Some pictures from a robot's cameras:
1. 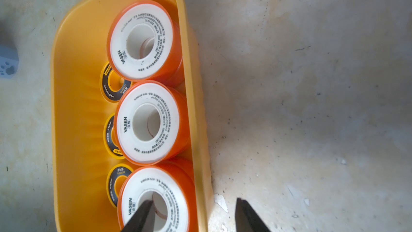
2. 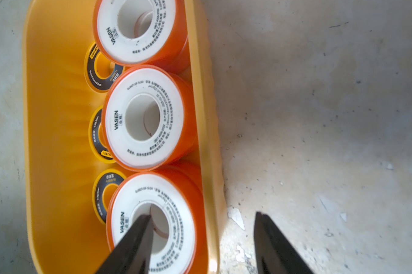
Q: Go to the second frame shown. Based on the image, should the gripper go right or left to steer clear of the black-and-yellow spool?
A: Right.
